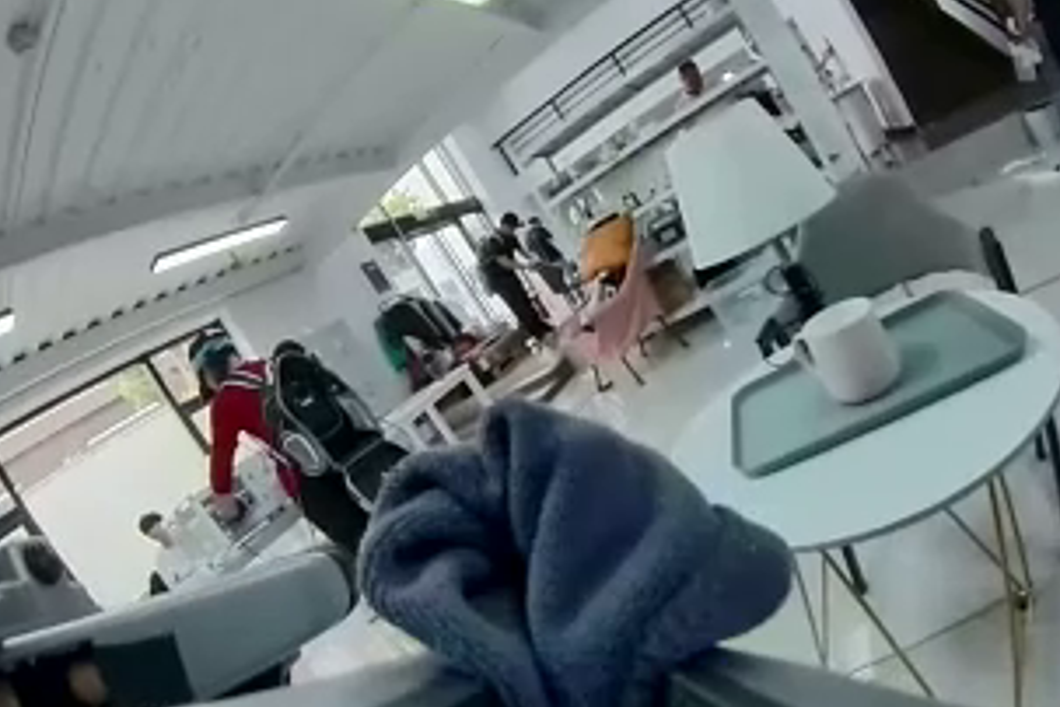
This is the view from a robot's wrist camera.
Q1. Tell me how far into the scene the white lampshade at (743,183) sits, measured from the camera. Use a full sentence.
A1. The white lampshade at (743,183) lies at roughly 59.8 cm from the camera.

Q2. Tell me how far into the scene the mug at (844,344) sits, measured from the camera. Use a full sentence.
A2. The mug at (844,344) lies at roughly 49.8 cm from the camera.

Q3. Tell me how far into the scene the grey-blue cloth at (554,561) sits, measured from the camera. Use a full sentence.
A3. The grey-blue cloth at (554,561) lies at roughly 9.3 cm from the camera.

